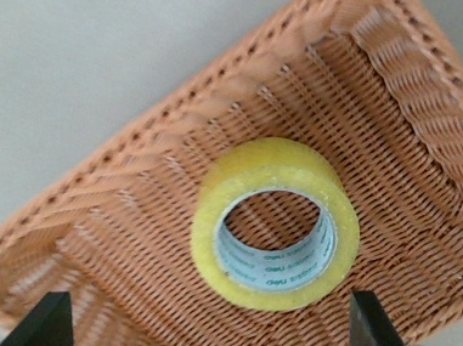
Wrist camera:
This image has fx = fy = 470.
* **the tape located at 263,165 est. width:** 11.0 centimetres
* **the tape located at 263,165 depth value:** 29.8 centimetres
